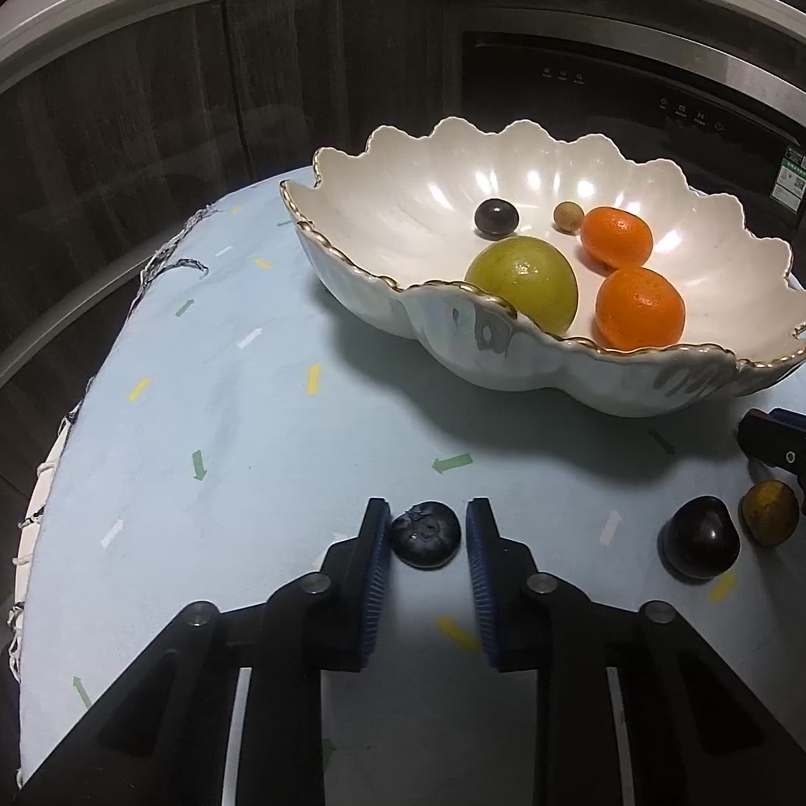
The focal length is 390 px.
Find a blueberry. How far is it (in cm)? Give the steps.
Location: (426, 533)
Edge pixels: (397, 557), (457, 516)
Span in pixels = sqrt((457 - 397)**2 + (557 - 516)**2) = 73 px
Real span ~ 2.2 cm
Depth = focal length * real span / span in pixels = 390 * 2.2 / 73 = 11.8 cm
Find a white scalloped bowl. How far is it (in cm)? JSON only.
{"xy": [656, 385], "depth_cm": 9.3}
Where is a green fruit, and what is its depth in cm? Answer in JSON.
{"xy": [522, 283], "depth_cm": 13.5}
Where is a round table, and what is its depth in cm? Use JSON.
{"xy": [241, 411], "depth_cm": 15.5}
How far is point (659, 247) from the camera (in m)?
0.223
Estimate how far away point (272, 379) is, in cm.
16.6
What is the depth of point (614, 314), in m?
0.152
